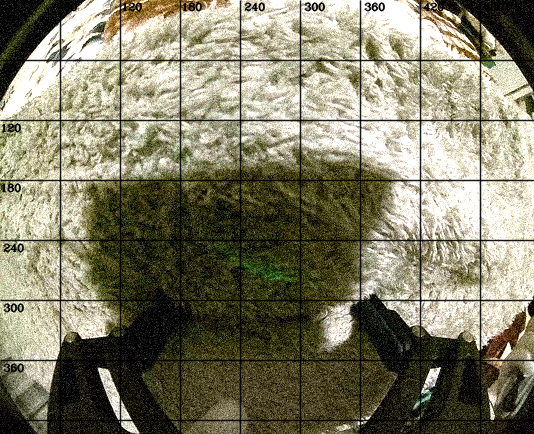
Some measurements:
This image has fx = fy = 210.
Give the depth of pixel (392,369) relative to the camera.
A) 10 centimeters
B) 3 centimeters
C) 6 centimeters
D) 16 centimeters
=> C
